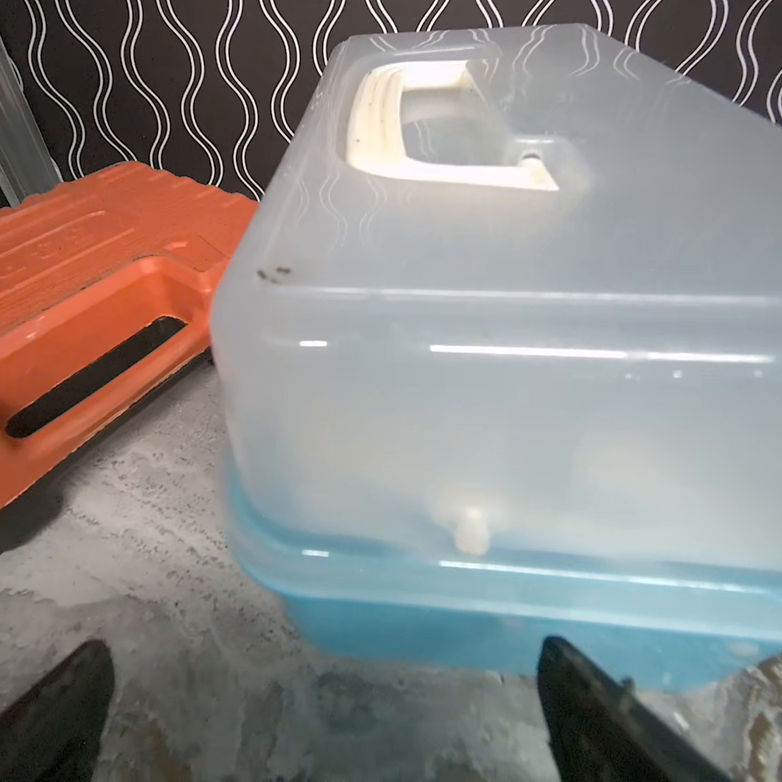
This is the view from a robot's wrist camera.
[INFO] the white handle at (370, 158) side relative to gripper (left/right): Right
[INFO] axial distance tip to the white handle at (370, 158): 8.3 centimetres
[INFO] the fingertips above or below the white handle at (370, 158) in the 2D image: Below
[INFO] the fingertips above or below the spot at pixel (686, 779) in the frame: Above
